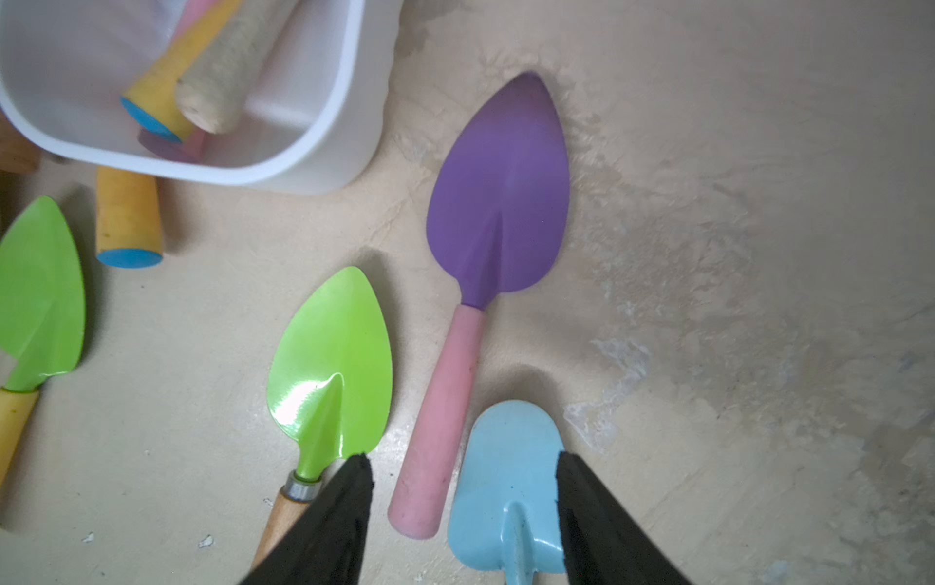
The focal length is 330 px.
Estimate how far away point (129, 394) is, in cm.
20.7
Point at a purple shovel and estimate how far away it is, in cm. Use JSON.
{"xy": [498, 210], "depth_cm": 18.2}
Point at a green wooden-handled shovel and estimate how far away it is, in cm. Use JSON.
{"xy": [329, 388], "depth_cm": 19.2}
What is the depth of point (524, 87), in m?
0.17
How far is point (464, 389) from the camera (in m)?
0.17
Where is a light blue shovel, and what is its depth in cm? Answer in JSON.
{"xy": [504, 535], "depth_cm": 18.3}
